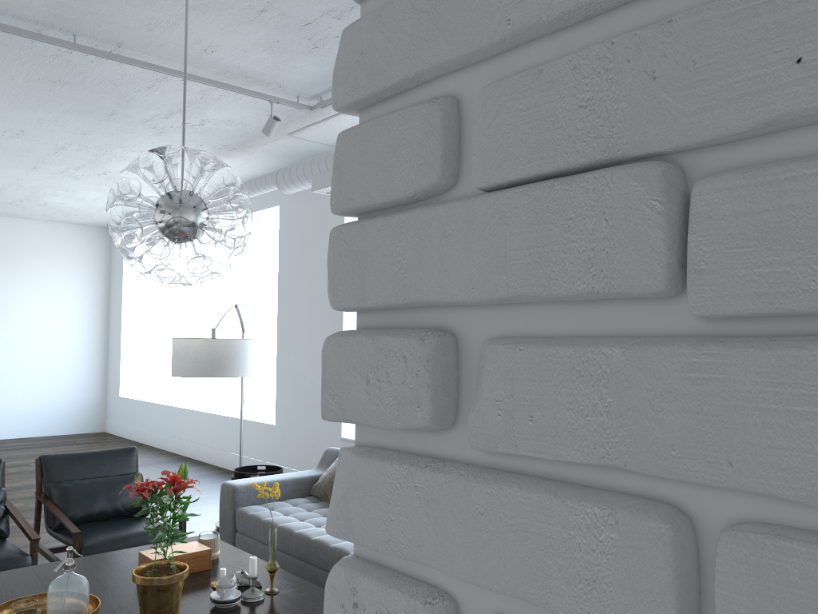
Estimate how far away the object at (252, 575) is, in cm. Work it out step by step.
Edge pixels: (256, 556), (246, 602)
Actual span ≈ 19.3 cm
Span in pixels = √((256 - 246)² + (602 - 556)²) = 47 px
Focal length ≈ 710 px
Depth = focal length × actual span / span in pixels = 710 × 19.3 / 47 = 291.6 cm
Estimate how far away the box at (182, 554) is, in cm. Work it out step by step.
Edge pixels: (138, 564), (211, 553)
Actual span ≈ 33.6 cm
Span in pixels = √((211 - 138)² + (564 - 553)²) = 74 px
Depth = focal length × actual span / span in pixels = 710 × 33.6 / 74 = 322.4 cm
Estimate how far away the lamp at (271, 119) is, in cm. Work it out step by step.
Edge pixels: (273, 102), (264, 134)
Actual span ≈ 23.3 cm
Span in pixels = √((273 - 264)² + (134 - 102)²) = 33 px
Depth = focal length × actual span / span in pixels = 710 × 23.3 / 33 = 501.3 cm
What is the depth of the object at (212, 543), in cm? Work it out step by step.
Edge pixels: (212, 530), (212, 560)
Actual span ≈ 14.5 cm
Span in pixels = 560 - 530 = 30 px
Depth = focal length × actual span / span in pixels = 710 × 14.5 / 30 = 343.2 cm
